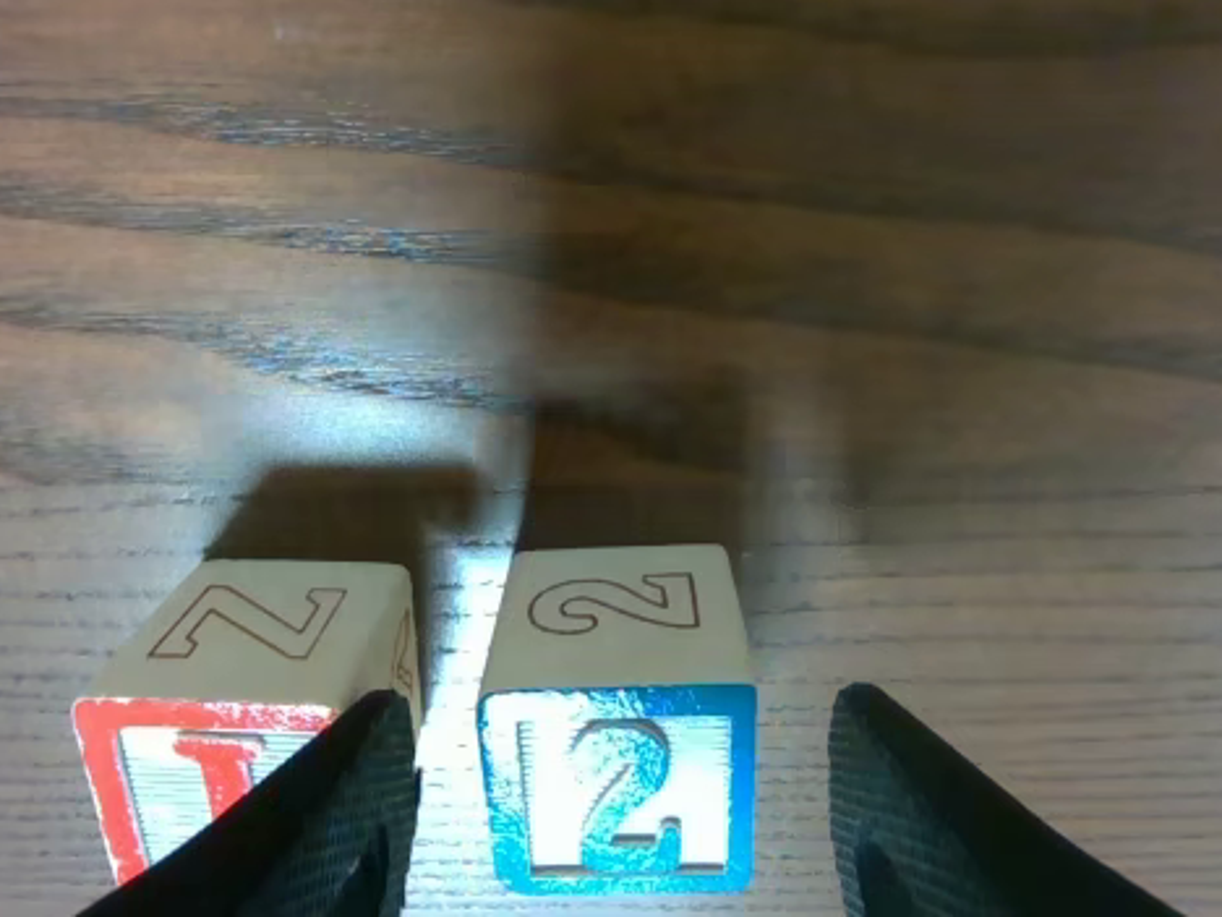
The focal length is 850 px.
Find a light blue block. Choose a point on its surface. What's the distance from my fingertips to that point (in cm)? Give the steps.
Where the fingertips would meet: pixel (609, 754), depth ≈ 9.5 cm
Light blue block: pixel (622, 777), depth ≈ 9.1 cm
Forward = object depth − fingertip depth = 9.1 − 9.5 = -0.4 cm
Right of the fingertips ≈ 0.1 cm
Down from the fingertips ≈ 0.1 cm
Straight-line distance = √(forward² + right² + down²) = √((-0.4)² + 0.1² + 0.1²) = 0.4 cm
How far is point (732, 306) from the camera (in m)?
0.104
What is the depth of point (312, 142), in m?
0.097
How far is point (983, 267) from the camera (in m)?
0.101
